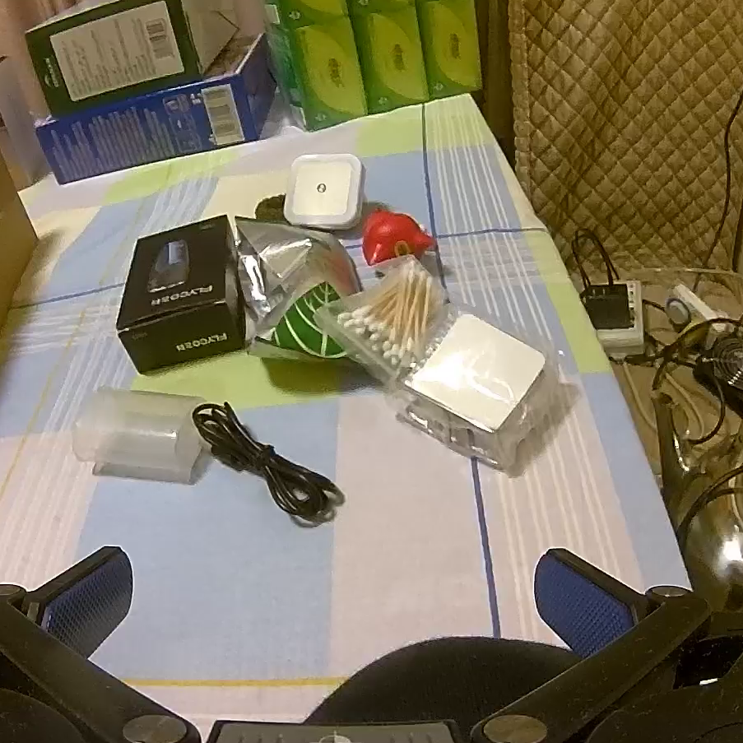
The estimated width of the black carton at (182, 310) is 0.08m.
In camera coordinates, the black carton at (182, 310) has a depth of 0.39m.
